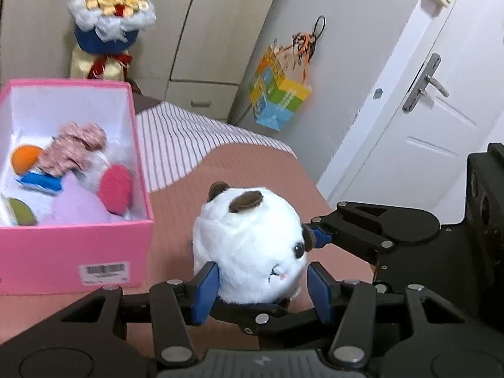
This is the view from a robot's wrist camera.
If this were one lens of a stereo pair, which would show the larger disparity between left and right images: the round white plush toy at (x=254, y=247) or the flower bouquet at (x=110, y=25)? the round white plush toy
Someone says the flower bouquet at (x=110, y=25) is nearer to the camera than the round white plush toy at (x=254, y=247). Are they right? no
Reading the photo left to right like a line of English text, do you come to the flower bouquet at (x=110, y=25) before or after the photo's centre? before
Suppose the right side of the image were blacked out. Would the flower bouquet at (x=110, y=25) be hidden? no
